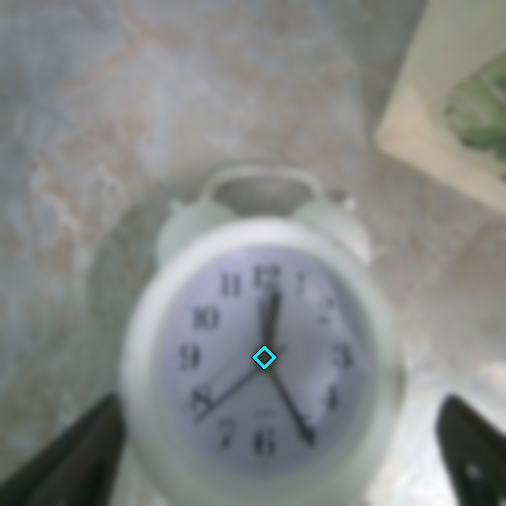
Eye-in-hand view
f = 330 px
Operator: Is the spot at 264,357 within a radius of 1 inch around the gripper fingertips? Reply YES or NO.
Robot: YES.
